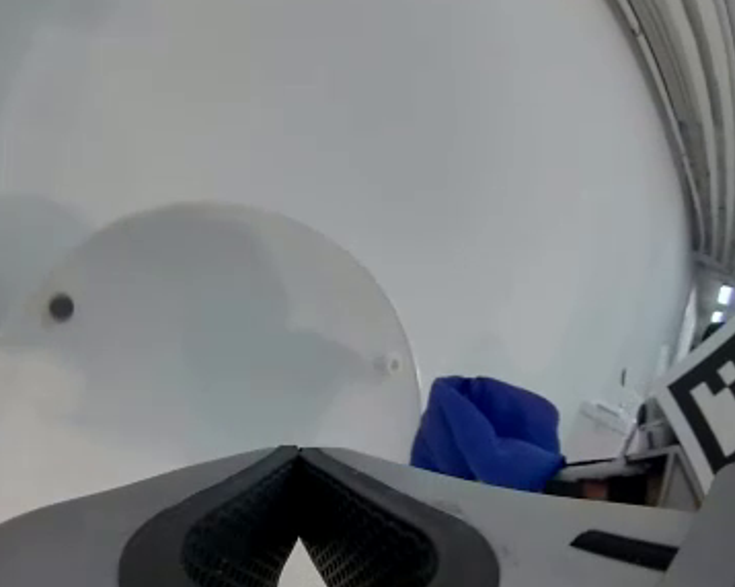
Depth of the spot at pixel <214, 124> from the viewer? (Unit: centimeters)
Roughly 41.3 cm
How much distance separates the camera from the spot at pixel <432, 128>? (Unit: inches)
Roughly 25.1 in
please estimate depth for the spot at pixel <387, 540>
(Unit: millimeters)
Roughly 68 mm
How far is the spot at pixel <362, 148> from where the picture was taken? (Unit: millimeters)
Roughly 562 mm
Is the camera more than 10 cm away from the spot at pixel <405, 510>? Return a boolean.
False
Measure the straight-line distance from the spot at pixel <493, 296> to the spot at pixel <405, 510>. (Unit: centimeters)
Roughly 87.9 cm
